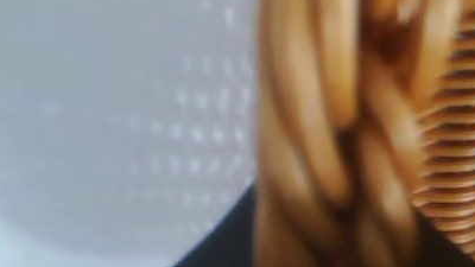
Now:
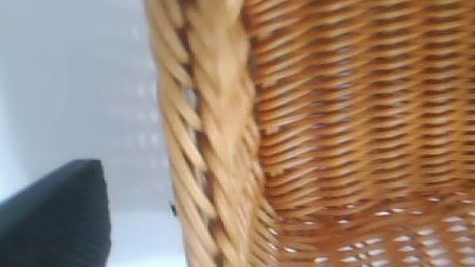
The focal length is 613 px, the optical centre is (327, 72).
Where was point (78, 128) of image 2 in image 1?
[86, 149]
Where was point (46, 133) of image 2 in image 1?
[35, 154]
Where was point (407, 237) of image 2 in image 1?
out of view
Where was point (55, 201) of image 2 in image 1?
on the gripper
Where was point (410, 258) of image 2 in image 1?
out of view
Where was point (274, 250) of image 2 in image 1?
out of view
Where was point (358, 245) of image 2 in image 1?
out of view
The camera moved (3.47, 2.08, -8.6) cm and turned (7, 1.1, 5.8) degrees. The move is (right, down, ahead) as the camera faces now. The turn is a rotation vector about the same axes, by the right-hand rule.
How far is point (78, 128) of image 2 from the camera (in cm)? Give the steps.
Match in image 1: (86, 149)
Lens distortion: small
Corrected for the turn = (86, 149) rotated by (-7, -1.1, -5.8) degrees = (79, 253)
Disparity in y = 253 - 128 = 125 px
Pixels from centre = 253 - 72 = 181 px
Depth = (focal length * move down - pixels from centre * move ahead) / disparity = (613 * 2.08 - 181 * (-8.6)) / 125 = (1275.04 - (-1556.6)) / 125 = 2831.64 / 125 = 22.7 cm
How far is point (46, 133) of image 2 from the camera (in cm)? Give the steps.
Match in image 1: (35, 154)
Lens distortion: small
Corrected for the turn = (35, 154) rotated by (-7, -1.1, -5.8) degrees = (26, 264)
Disparity in y = 264 - 133 = 131 px
Pixels from centre = 264 - 72 = 192 px
Depth = (focal length * move down - pixels from centre * move ahead) / disparity = (613 * 2.08 - 192 * (-8.6)) / 131 = (1275.04 - (-1651.2)) / 131 = 2926.24 / 131 = 22.3 cm
